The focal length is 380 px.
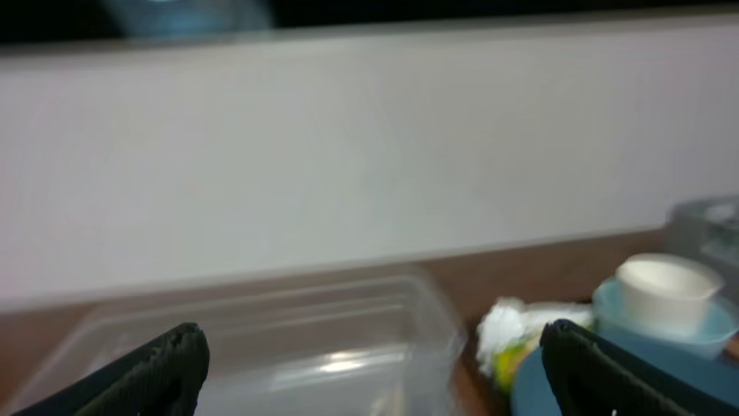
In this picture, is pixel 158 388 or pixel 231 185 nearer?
pixel 158 388

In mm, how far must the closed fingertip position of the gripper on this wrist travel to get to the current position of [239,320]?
325

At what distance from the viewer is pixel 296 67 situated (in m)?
0.560

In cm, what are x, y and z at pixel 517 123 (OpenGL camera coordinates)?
(24.3, 14.3, -62.5)

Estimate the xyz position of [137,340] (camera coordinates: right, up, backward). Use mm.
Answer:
(-223, -125, -353)

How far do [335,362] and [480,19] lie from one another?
0.543 metres

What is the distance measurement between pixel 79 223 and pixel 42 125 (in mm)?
152

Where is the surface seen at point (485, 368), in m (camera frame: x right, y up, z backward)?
(0.116, -0.164, -0.383)

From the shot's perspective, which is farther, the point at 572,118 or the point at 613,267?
the point at 572,118

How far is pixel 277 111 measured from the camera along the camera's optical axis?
1.882 ft

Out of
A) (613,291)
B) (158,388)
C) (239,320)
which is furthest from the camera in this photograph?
(613,291)

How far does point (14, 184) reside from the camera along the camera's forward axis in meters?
0.555

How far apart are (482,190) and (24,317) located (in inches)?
29.25

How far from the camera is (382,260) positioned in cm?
66.4

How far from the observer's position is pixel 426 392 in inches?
11.98

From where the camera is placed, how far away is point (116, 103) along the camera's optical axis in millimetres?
543

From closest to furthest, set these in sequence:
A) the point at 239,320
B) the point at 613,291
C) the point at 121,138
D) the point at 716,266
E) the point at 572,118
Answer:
the point at 239,320, the point at 613,291, the point at 716,266, the point at 121,138, the point at 572,118

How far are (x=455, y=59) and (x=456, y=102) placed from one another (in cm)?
6.5

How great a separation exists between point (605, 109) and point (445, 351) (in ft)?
1.871

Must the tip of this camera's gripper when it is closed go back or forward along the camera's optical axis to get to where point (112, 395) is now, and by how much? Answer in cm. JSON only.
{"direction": "back", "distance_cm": 3.3}

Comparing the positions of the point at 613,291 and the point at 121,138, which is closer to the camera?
the point at 613,291

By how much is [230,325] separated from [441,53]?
0.482 m

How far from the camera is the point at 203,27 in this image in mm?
559

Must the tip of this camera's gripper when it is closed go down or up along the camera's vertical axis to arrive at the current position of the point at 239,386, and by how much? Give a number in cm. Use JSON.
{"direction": "down", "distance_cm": 15.3}

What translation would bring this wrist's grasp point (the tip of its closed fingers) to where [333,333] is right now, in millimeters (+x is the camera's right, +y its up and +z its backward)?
(-42, -102, -311)

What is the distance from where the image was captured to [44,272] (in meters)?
0.597

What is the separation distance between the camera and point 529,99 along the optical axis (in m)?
0.617
